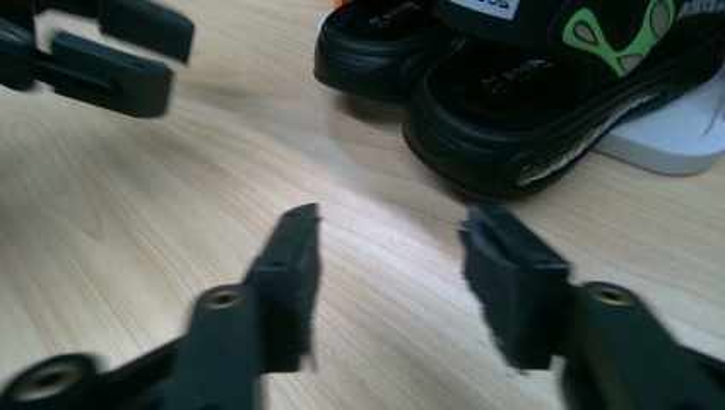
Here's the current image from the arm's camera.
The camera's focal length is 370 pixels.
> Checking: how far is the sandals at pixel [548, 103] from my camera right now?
About 14.3cm
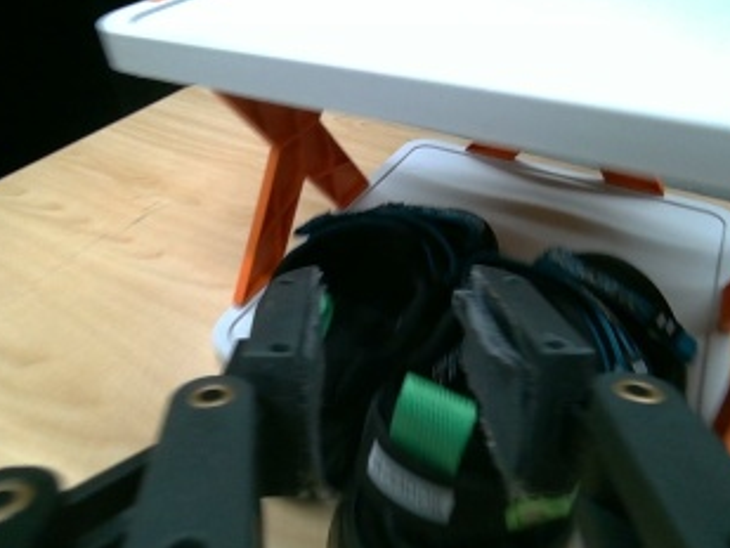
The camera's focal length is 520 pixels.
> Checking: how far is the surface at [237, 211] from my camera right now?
About 38.4cm
